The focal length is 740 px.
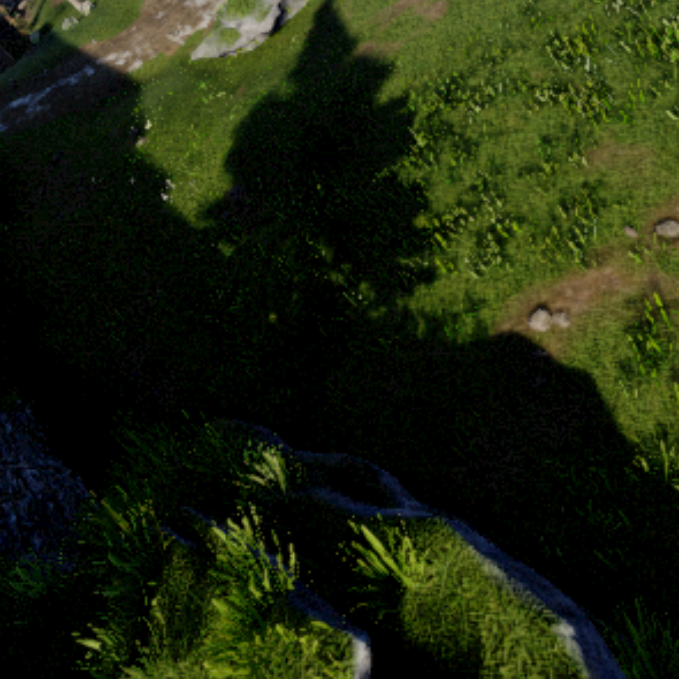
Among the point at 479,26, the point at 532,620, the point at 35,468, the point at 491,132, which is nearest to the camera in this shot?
the point at 532,620

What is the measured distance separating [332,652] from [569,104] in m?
9.89

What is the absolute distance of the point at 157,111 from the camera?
1878 centimetres

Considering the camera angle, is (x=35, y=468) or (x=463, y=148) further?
(x=463, y=148)

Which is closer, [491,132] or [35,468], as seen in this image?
[35,468]

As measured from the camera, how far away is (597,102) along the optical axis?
11.8 metres

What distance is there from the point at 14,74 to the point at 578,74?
21.8 m

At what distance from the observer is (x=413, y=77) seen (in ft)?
49.7

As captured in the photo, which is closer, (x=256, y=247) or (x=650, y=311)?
(x=650, y=311)

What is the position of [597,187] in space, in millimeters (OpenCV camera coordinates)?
(3770, -2347, 11311)

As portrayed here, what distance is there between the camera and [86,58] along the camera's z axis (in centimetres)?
2495

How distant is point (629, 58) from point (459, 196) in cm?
355

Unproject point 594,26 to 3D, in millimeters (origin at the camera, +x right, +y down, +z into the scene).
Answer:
(4522, -5650, 13085)

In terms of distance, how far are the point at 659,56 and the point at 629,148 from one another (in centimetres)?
173

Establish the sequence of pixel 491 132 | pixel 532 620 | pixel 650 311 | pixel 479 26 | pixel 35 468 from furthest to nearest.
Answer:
1. pixel 479 26
2. pixel 491 132
3. pixel 35 468
4. pixel 650 311
5. pixel 532 620

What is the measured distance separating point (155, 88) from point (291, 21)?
4564mm

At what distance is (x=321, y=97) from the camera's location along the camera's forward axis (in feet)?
52.6

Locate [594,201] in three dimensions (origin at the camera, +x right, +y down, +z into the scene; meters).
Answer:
(3.69, -2.12, 11.21)

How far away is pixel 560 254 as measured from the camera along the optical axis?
1084cm

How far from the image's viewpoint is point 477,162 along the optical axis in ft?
42.3

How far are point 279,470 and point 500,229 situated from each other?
598cm

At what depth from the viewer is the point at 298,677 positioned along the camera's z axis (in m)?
5.78

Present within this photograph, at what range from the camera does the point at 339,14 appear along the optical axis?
1827cm
